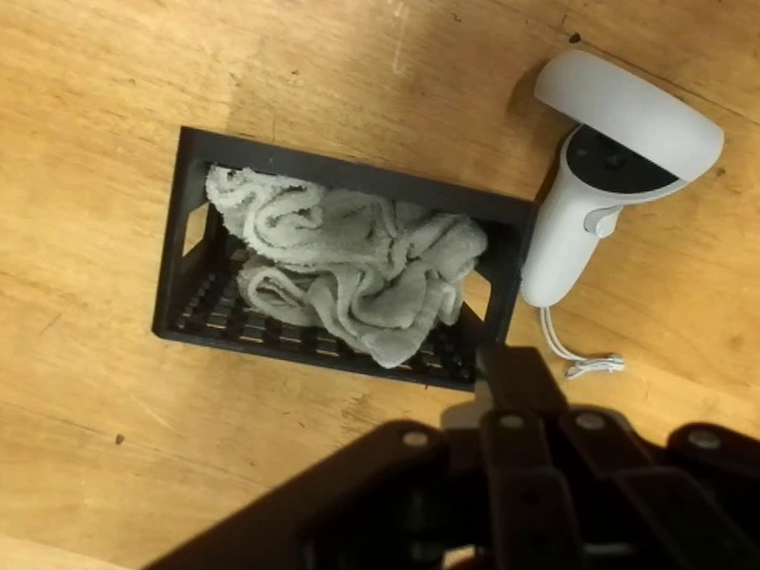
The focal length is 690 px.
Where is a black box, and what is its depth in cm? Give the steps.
Position in the image: (205, 316)
Edges: (166, 231), (517, 294)
Size in pixels = sqrt((517 - 166)**2 + (294 - 231)**2) = 357 px
Actual size ~ 13.2 cm
Distance = focal length * actual size / size in pixels = 690 * 13.2 / 357 = 25.5 cm
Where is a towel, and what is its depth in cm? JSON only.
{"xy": [360, 264], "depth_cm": 30.0}
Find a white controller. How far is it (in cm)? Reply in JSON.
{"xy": [644, 144], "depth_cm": 30.3}
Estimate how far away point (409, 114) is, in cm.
37.4
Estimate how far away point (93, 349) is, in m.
0.39
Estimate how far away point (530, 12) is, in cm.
36.9
